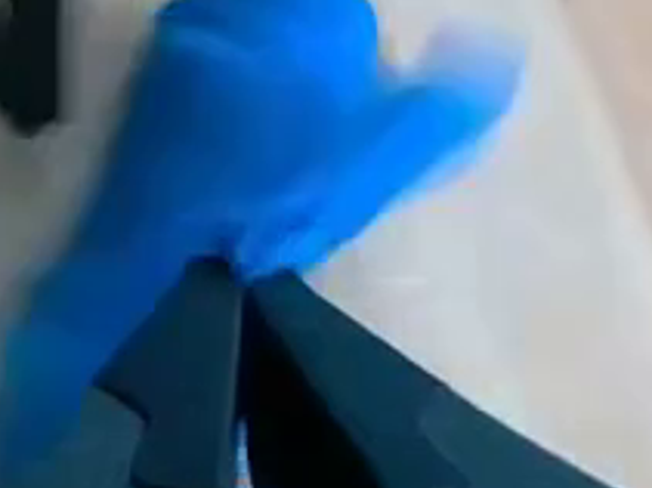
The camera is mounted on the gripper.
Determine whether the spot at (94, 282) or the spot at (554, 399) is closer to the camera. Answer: spot at (94, 282)
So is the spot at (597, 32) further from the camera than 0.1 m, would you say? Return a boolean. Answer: true
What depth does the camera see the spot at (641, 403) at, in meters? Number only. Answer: 0.206
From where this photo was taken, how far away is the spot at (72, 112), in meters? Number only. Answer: 0.175
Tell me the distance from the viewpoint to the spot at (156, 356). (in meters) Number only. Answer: 0.080
